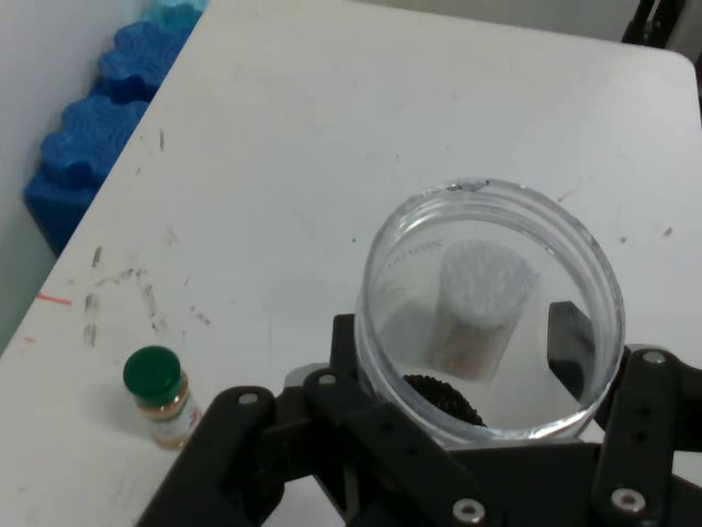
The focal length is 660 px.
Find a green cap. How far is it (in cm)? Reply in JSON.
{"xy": [151, 376], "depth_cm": 43.4}
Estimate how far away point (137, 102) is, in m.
0.794
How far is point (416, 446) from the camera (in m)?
0.110
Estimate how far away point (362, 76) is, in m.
0.764
